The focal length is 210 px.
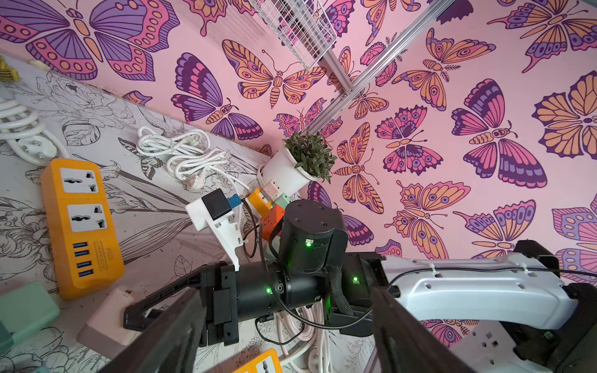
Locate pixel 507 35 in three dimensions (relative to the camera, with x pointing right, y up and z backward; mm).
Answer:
(640, 403, -611)

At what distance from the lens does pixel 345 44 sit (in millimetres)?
669

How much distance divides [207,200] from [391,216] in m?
0.662

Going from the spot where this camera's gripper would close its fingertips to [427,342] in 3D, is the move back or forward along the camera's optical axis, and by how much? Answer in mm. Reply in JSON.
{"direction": "back", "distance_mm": 30}

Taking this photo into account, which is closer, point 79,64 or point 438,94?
point 79,64

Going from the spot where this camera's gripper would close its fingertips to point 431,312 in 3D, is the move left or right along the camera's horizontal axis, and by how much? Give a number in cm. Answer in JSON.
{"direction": "right", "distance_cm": 14.9}

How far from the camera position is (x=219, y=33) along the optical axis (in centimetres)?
47.5

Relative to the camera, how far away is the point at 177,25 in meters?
0.426

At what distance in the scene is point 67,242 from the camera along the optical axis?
226 mm

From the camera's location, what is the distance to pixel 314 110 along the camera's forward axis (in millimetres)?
830

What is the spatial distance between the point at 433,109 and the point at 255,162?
0.616 metres

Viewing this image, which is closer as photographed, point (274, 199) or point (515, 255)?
point (515, 255)

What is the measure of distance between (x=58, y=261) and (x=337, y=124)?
0.844 meters

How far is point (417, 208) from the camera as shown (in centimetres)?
67.6

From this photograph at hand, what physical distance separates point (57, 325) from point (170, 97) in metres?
0.463

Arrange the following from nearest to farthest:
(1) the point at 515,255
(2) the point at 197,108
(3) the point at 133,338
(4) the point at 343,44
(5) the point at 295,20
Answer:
(3) the point at 133,338 < (1) the point at 515,255 < (5) the point at 295,20 < (2) the point at 197,108 < (4) the point at 343,44

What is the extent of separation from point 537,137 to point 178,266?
35.20 inches

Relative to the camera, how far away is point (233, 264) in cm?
21.9

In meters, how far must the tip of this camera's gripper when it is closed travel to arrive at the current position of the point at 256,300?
0.135

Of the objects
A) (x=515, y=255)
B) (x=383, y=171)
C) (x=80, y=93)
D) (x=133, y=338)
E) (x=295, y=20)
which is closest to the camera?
(x=133, y=338)

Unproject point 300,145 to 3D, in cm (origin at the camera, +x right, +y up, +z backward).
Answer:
(3.4, 10.6, -63.3)

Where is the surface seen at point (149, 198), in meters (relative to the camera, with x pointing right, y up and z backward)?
(-0.245, -0.027, -0.367)

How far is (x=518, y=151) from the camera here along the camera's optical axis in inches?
22.35

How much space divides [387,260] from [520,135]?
64.1 cm

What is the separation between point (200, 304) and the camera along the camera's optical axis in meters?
0.097

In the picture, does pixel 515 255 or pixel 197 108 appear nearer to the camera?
pixel 515 255

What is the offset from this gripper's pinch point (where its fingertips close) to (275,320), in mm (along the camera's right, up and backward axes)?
(-26, -203, -316)
